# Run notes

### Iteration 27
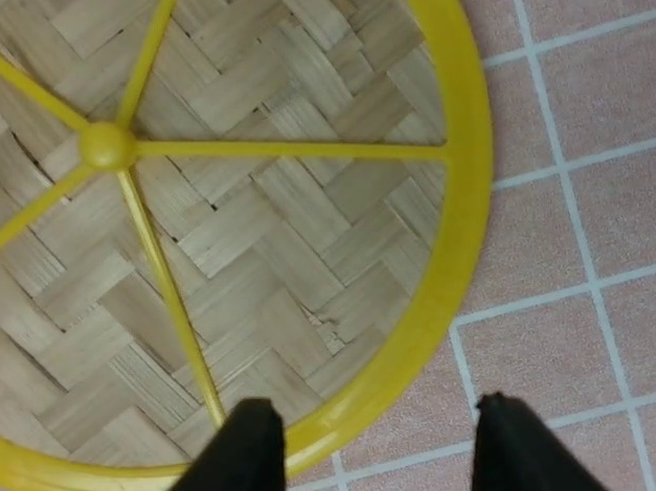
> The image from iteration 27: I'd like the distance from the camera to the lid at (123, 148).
26.7 centimeters

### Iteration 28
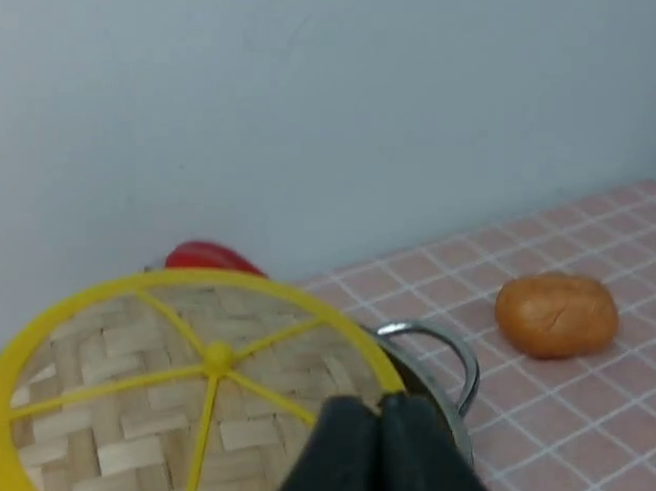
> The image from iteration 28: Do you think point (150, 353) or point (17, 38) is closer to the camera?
point (150, 353)
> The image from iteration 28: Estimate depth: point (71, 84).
58.5 centimeters
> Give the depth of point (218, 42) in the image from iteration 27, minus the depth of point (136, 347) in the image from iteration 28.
-20.0 centimeters
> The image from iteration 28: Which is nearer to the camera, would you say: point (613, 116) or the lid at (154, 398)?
the lid at (154, 398)
